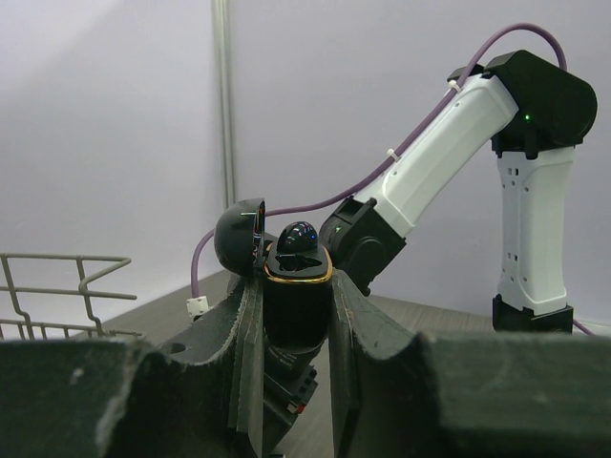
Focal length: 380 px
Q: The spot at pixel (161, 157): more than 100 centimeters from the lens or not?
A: no
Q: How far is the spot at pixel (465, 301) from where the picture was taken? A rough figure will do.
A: About 81 centimeters.
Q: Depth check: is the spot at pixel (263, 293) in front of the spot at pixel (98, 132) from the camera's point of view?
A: yes
